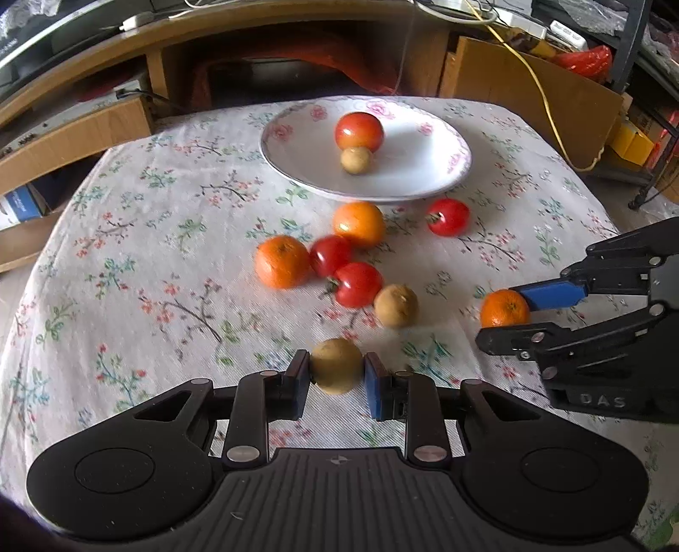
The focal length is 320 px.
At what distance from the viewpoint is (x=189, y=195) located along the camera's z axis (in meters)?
0.24

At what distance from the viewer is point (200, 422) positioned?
0.246 ft

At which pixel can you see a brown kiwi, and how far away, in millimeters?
[336,370], 138 millimeters

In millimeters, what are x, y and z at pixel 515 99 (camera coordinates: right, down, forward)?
(280, -293, 377)

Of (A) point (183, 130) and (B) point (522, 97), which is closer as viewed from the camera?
(A) point (183, 130)

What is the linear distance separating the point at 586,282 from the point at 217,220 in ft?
0.83

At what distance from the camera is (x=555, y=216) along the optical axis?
246 millimetres

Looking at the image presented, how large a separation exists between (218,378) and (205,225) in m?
0.12

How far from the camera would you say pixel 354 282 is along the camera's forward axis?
0.574 ft

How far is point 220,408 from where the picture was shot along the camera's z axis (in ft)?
0.30

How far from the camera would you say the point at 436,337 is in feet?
0.60

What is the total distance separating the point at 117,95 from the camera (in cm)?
27.8

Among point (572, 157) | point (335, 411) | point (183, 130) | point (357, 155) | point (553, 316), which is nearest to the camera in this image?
point (335, 411)

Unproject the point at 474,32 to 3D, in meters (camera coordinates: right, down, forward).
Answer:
(0.196, -0.364, 0.312)

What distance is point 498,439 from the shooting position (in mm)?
60

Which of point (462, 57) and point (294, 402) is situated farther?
point (462, 57)

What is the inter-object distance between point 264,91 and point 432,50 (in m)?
0.28

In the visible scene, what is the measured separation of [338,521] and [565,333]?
0.13 metres
